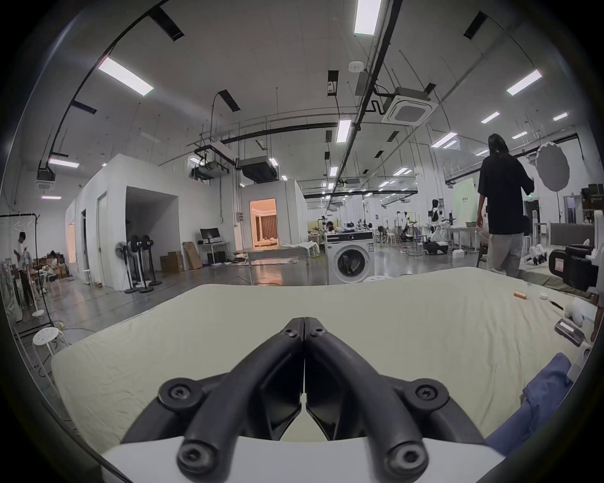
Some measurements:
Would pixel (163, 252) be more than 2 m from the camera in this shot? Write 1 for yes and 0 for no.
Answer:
1
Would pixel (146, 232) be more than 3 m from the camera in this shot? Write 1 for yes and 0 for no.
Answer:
1
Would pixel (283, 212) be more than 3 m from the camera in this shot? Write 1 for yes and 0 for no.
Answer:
1
